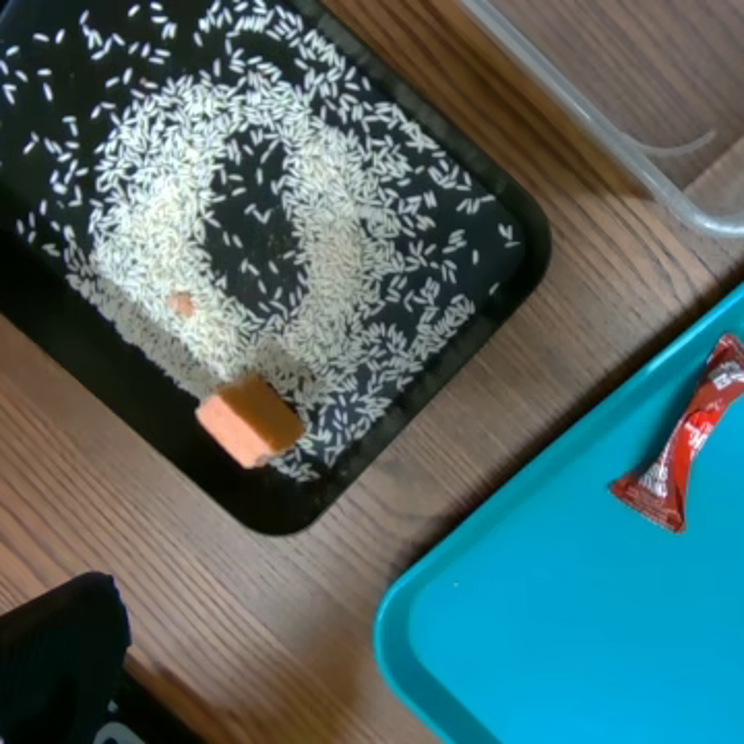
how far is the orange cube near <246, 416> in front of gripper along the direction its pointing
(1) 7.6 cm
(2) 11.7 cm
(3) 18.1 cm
(3) 18.1 cm
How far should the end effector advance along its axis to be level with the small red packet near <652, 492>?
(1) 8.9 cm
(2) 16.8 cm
(2) 16.8 cm
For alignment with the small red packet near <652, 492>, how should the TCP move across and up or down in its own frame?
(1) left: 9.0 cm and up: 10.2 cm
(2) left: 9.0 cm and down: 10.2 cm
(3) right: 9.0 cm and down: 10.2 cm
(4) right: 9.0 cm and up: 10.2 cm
(3) right: 9.0 cm and down: 10.2 cm
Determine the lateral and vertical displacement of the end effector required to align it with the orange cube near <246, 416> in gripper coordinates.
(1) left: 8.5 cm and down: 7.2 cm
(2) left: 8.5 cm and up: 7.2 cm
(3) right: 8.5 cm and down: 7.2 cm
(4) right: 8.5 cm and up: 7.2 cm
(1) left: 8.5 cm and down: 7.2 cm
